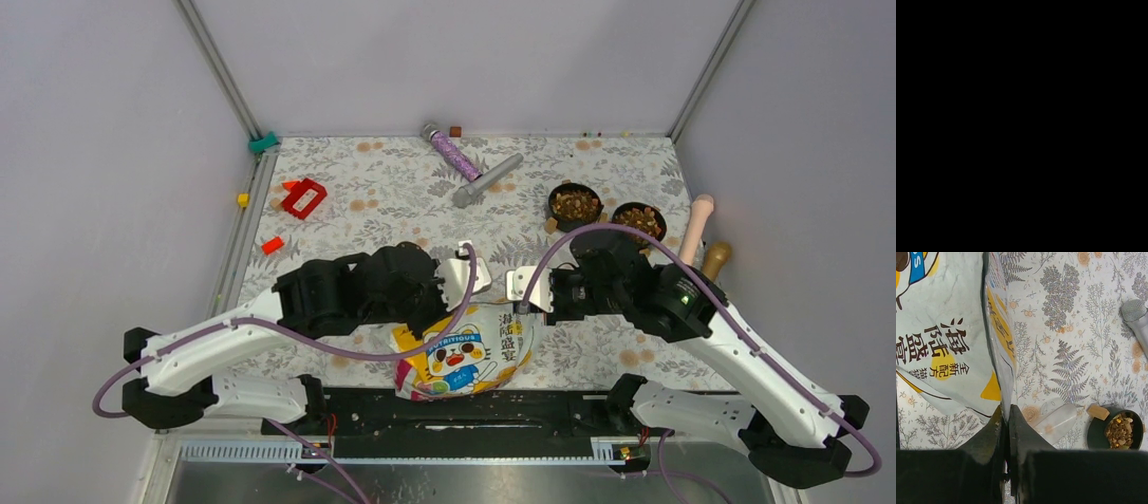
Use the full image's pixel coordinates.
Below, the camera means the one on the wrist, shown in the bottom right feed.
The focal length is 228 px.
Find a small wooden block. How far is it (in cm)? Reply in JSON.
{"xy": [1097, 412], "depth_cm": 47.3}
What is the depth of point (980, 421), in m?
0.41
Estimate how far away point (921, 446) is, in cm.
37.8
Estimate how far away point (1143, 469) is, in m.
0.03
